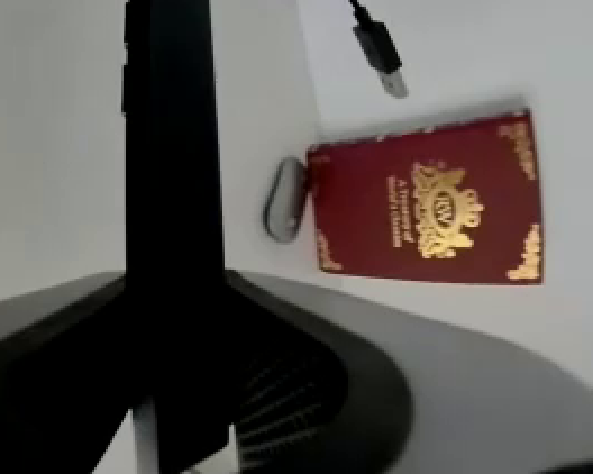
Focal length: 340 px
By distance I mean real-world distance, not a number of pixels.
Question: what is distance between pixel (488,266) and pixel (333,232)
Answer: That's roughly 188mm.

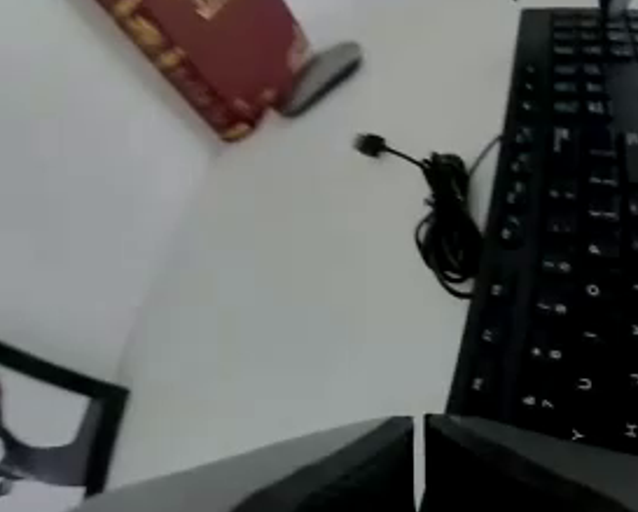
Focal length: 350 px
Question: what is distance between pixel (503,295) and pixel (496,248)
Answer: That's roughly 24mm.

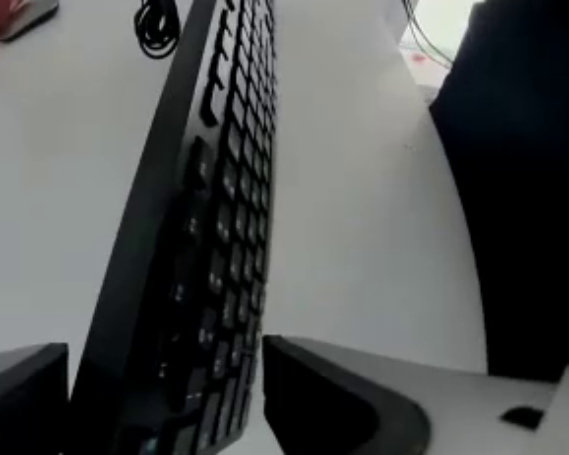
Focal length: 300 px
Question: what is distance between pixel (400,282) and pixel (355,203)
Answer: That's roughly 62mm.

